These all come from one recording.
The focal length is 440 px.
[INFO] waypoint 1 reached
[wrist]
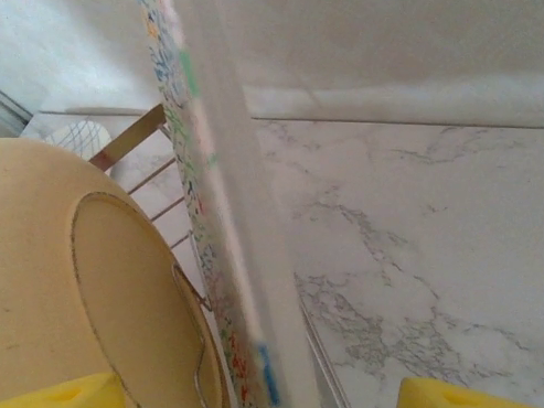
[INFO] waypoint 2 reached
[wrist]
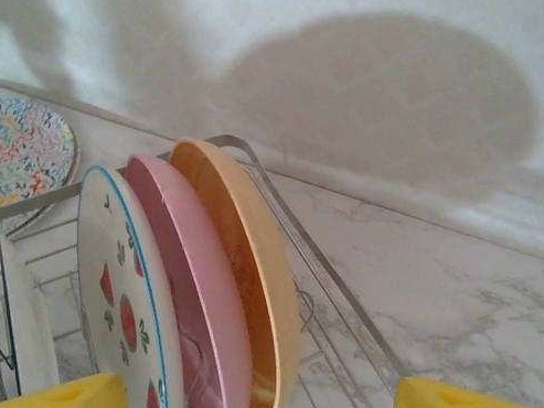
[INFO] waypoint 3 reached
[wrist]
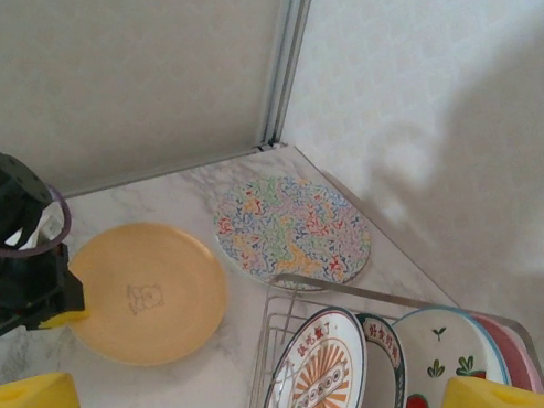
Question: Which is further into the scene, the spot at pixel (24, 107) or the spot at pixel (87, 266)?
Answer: The spot at pixel (24, 107), I'd say.

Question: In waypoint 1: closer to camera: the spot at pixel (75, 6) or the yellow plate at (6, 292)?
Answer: The yellow plate at (6, 292), it seems.

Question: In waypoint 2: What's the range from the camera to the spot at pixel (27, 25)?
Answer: Its depth is about 506mm.

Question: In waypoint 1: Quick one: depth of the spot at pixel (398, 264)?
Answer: About 262mm.

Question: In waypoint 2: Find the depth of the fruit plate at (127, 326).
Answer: Approximately 294mm.

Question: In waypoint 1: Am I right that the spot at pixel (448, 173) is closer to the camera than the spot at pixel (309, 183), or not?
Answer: Yes

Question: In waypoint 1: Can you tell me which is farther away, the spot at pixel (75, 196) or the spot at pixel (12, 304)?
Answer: I think the spot at pixel (75, 196).

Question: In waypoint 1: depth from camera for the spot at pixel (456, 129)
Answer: Depth: 291mm.

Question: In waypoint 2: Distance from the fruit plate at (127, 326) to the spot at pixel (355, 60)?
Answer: That's roughly 277mm.

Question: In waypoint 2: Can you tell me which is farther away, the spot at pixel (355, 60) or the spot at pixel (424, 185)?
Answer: Probably the spot at pixel (424, 185).

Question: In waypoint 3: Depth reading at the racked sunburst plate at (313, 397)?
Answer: Around 409mm.

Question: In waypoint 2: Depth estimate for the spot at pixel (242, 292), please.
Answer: I'd estimate 221mm.

